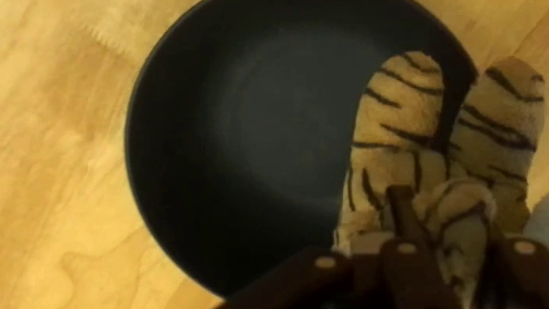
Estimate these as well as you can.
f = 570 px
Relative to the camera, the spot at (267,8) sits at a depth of 272 millimetres.
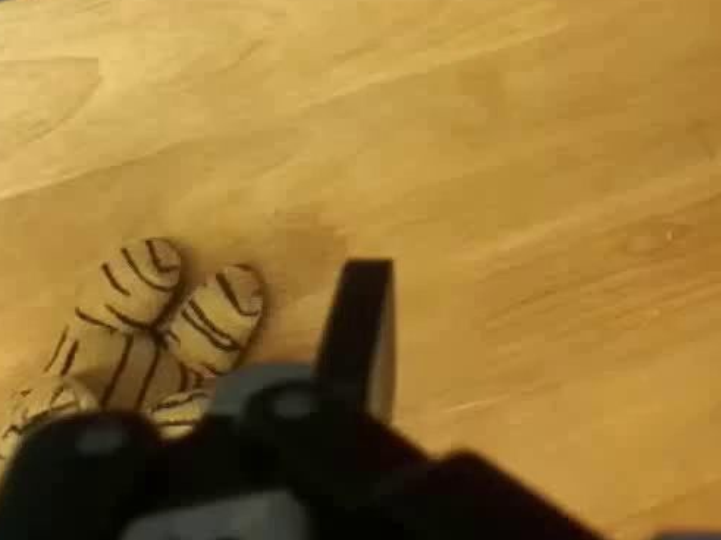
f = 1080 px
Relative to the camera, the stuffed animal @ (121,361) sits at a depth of 418 millimetres.
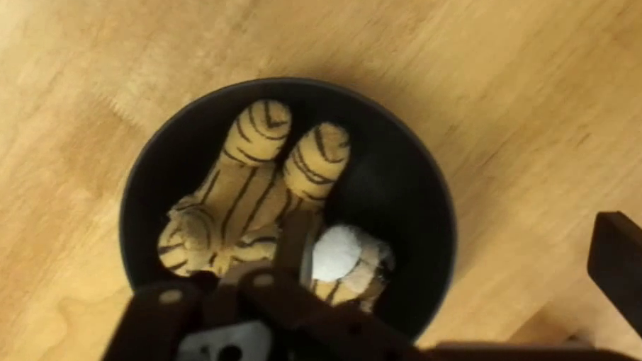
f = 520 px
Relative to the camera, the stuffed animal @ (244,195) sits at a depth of 268 millimetres.
